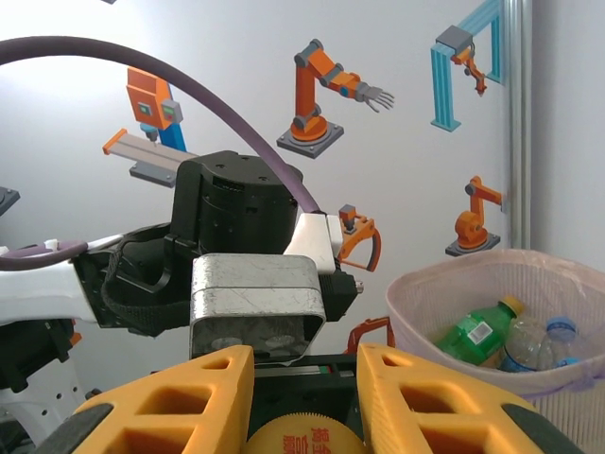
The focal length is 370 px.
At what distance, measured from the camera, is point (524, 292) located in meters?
0.531

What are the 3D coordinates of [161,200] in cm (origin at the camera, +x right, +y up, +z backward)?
(-25.7, 4.6, -67.2)

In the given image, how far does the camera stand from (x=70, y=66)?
592 millimetres

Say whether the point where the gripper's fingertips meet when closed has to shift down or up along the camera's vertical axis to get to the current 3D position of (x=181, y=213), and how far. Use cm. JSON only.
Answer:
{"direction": "up", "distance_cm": 4.2}

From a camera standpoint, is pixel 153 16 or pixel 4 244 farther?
pixel 4 244

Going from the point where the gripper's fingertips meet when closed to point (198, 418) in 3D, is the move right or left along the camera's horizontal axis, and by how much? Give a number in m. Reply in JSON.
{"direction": "left", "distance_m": 0.017}

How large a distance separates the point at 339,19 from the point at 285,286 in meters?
0.639

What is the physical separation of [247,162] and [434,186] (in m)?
0.600

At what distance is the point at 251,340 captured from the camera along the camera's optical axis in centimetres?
12.7

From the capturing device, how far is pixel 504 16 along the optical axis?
67.0 centimetres

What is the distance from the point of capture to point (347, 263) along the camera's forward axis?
0.762 metres

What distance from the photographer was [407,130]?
70.7 cm

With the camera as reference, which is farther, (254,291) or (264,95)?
(264,95)

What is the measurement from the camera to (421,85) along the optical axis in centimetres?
68.7

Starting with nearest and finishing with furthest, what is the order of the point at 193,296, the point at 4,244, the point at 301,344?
the point at 193,296
the point at 301,344
the point at 4,244

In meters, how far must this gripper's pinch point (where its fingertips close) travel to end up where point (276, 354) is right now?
0.049

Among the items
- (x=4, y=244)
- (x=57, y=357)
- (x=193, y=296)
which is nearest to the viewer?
(x=193, y=296)

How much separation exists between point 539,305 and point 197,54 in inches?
25.59

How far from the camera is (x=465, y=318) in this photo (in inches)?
21.95

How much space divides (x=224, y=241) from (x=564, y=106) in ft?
2.436

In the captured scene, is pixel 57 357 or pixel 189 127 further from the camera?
pixel 189 127

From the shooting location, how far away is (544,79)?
70.7cm

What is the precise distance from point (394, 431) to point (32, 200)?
0.761 meters

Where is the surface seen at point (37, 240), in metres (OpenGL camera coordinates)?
(-0.476, -0.026, -0.659)

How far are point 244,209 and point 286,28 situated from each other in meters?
0.539

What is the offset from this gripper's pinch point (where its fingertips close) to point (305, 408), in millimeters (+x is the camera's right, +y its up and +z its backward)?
(0, -43, -63)

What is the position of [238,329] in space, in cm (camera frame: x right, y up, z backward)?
(-2.1, -3.3, -12.0)
